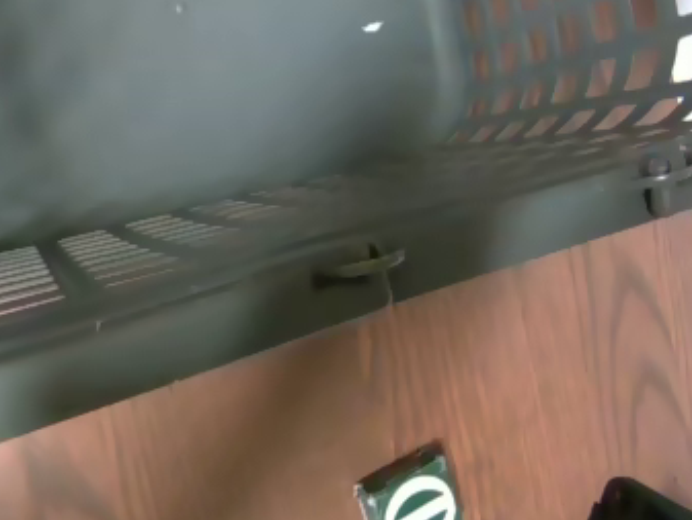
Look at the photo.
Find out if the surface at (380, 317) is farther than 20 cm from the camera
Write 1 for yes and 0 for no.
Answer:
1
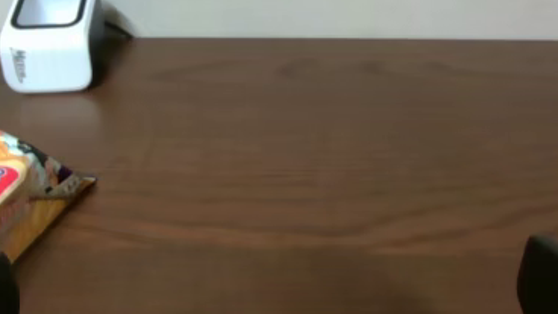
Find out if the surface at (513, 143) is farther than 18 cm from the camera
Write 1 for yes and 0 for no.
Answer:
1
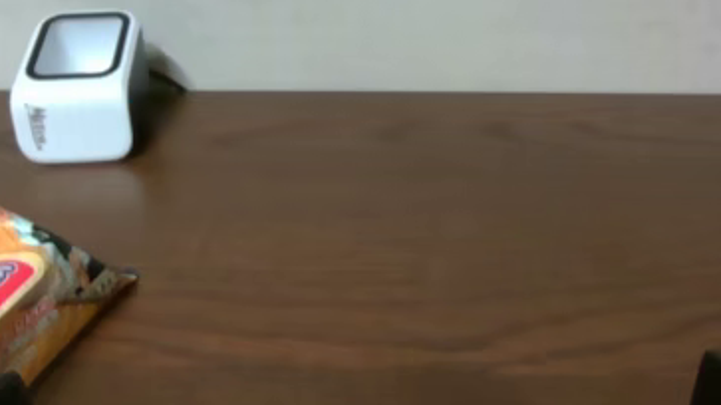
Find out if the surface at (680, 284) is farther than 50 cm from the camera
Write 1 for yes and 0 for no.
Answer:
0
